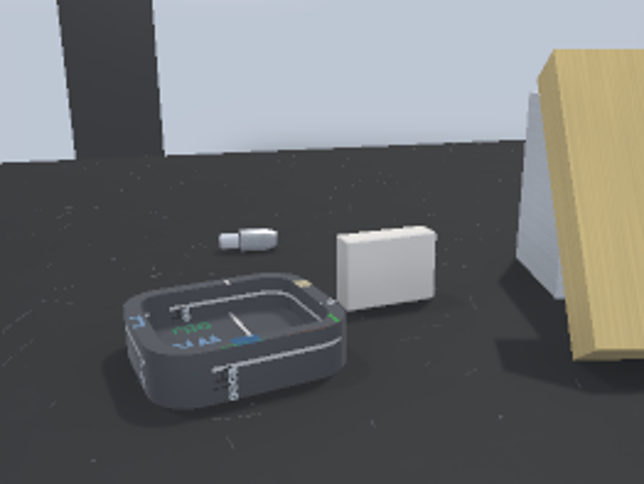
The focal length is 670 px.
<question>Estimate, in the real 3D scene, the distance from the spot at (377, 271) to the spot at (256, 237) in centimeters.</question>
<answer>12.3</answer>
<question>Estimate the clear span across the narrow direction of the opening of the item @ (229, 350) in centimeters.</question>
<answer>6.2</answer>
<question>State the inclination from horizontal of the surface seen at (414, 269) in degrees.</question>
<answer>90</answer>
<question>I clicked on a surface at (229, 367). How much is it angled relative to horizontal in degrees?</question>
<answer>90</answer>
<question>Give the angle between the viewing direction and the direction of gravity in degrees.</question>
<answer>74</answer>
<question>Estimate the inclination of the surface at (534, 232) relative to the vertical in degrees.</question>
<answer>0</answer>
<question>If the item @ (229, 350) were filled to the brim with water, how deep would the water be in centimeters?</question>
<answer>1.6</answer>
